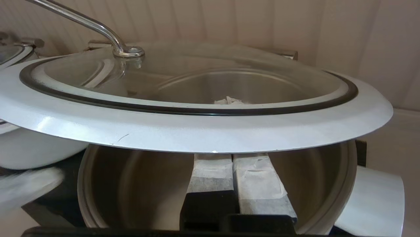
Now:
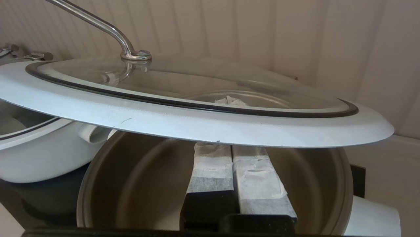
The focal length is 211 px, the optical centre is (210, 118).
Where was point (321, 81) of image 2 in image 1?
[322, 56]
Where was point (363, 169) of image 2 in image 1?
[364, 143]
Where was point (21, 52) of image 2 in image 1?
[10, 39]
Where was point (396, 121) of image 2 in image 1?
[398, 95]
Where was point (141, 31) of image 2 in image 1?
[134, 11]
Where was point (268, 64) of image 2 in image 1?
[267, 41]
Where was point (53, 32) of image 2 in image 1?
[43, 17]
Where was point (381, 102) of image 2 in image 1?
[383, 76]
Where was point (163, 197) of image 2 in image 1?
[165, 178]
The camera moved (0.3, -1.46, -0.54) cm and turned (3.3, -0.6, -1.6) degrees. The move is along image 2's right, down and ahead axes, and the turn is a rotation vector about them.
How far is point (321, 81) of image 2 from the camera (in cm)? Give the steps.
In image 1: (322, 56)
Lens distortion: small
Corrected for the turn = (322, 56) rotated by (-3.3, 0.6, 1.6) degrees = (325, 72)
Shift in y = 72 - 81 = -9 px, too small to triangulate
Estimated depth ≈ 37.9 cm
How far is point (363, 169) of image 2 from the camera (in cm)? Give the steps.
In image 1: (364, 143)
Lens distortion: small
Corrected for the turn = (364, 143) rotated by (-3.3, 0.6, 1.6) degrees = (368, 160)
Shift in y = 160 - 169 = -9 px, too small to triangulate
Estimated depth ≈ 33.6 cm
